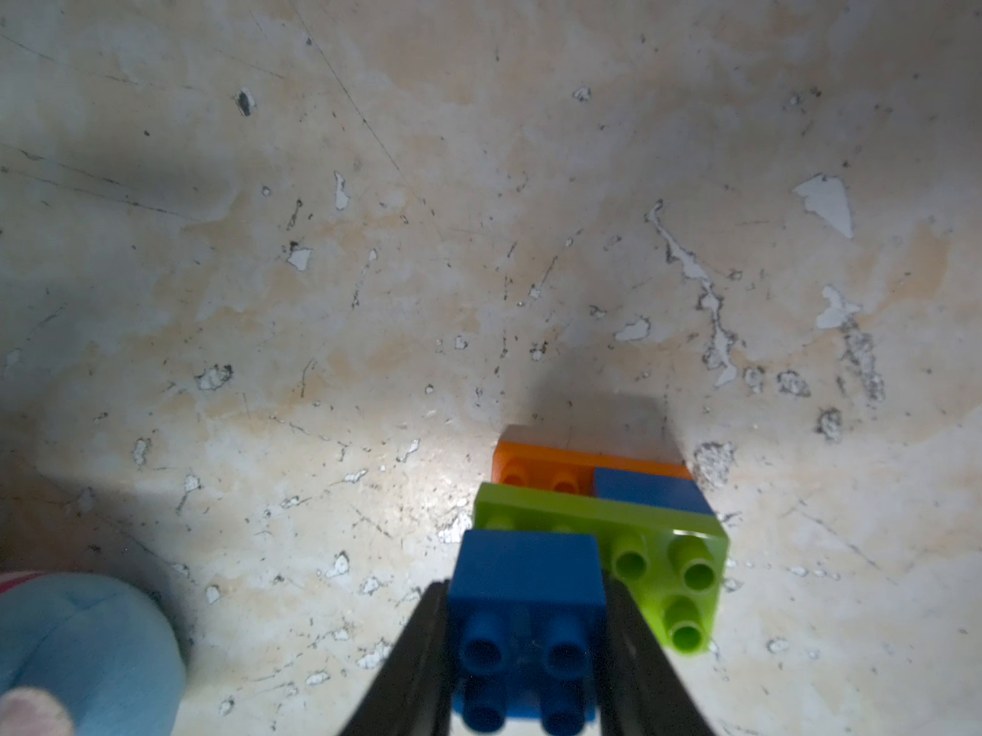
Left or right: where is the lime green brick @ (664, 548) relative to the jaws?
Right.
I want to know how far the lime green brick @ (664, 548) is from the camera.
102 millimeters.
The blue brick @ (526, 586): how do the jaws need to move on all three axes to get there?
Right 2 millimeters, up 14 millimeters, back 6 millimeters.
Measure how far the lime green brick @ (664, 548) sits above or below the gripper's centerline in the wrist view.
Up 5 millimeters.
